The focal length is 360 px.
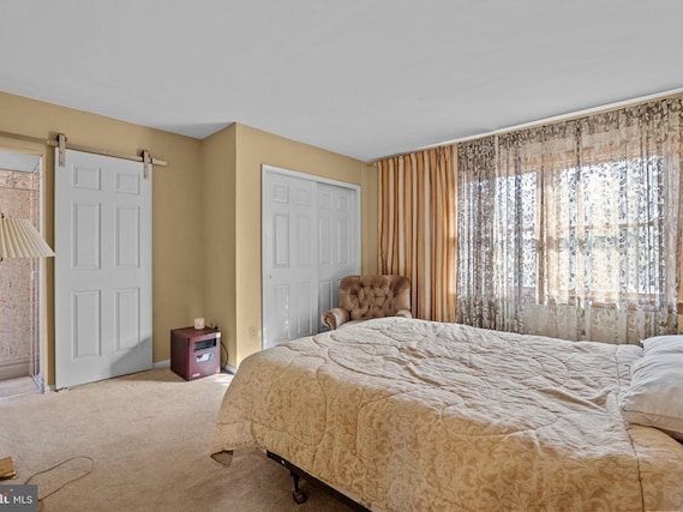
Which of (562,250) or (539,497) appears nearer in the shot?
(539,497)

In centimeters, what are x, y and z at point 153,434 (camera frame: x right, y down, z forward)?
(-125, 119, 235)

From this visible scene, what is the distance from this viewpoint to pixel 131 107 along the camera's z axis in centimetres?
310

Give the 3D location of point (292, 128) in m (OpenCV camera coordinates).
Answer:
(-0.51, -1.31, 3.65)

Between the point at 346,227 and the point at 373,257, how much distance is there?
0.58 metres

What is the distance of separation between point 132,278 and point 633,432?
382cm

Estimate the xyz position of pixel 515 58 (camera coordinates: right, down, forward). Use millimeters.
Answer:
(1131, -1288, 2323)

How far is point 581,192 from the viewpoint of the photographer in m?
3.21

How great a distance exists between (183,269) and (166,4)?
2.64m

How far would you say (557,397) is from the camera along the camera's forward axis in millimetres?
1412

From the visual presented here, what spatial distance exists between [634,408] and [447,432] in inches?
24.2

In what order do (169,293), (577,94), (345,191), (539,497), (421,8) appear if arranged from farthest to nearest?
(345,191), (169,293), (577,94), (421,8), (539,497)

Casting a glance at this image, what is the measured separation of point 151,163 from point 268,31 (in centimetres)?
218

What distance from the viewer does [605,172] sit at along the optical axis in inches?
123

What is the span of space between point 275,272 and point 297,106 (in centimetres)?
170

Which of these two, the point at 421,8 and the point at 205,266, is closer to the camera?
the point at 421,8

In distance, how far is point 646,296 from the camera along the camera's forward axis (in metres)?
2.94

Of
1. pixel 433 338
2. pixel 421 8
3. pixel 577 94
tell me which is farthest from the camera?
pixel 577 94

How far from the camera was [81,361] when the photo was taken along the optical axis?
3190mm

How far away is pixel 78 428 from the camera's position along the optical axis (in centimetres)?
241

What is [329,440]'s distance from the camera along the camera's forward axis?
1.47 m

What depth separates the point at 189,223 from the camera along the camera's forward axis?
3917mm

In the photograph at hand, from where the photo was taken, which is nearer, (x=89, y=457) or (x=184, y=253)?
(x=89, y=457)
